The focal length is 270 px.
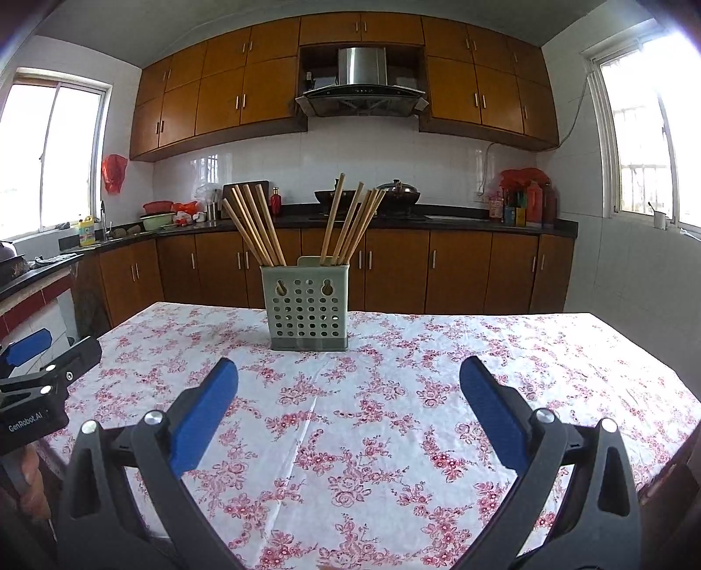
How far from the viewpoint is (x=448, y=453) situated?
0.218m

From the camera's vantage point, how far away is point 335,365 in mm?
380

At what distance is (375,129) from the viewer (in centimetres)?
180.5

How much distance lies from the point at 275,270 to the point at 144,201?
8.188ft

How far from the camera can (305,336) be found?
1.355ft

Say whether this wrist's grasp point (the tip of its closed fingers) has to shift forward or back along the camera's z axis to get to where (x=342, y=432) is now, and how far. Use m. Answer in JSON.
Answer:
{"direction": "forward", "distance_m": 0.125}

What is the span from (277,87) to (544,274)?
2.207m

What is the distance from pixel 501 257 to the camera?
4.836 feet

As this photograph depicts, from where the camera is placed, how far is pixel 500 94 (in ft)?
4.342

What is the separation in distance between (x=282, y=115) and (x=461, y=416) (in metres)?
1.839

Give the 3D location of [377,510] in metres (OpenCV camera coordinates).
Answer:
(0.023, 0.184, 0.164)

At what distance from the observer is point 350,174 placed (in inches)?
75.31

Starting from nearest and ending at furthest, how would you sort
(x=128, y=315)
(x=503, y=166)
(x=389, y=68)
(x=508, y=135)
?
(x=128, y=315), (x=508, y=135), (x=389, y=68), (x=503, y=166)

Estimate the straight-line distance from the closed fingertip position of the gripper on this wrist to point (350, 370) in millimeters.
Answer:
251

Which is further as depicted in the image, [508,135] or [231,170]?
[231,170]

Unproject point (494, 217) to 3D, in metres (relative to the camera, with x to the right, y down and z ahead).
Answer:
(1.134, -0.537, 1.837)

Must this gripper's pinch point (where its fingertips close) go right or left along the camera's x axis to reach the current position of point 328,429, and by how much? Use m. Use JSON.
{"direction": "left", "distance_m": 0.023}

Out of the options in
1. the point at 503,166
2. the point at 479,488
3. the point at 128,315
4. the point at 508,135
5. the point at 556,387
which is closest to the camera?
the point at 479,488

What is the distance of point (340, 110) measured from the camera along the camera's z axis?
1.658 meters

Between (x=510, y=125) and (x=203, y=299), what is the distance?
8.122 ft

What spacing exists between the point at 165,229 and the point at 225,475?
2064mm

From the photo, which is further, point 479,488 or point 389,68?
point 389,68

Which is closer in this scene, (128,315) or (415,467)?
(415,467)

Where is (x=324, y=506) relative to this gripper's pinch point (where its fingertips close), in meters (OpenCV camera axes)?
(-0.022, 0.145, 0.038)

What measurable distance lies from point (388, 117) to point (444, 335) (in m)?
1.908

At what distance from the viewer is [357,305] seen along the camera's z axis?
1.618 meters

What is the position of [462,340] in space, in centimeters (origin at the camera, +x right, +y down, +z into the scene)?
(20.2, 9.8, 44.6)
